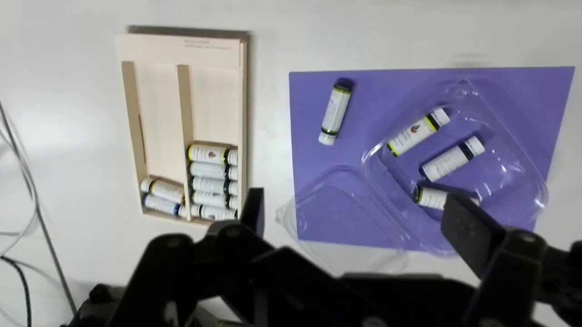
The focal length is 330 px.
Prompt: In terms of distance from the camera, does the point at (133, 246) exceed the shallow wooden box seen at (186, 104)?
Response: Yes.

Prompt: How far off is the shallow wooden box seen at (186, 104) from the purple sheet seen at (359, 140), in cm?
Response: 25.0 cm.

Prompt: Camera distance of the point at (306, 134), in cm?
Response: 47.0 cm.

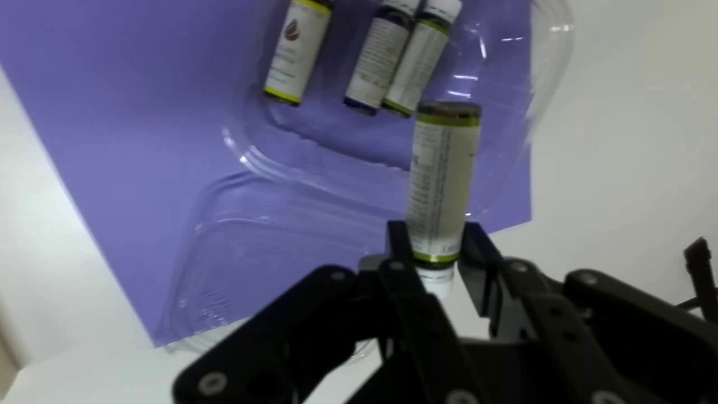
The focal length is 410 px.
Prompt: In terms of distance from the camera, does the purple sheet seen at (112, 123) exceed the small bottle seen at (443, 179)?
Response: Yes.

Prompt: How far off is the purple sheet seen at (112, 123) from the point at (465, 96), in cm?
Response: 23.7 cm.

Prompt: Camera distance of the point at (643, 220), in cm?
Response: 42.4 cm.

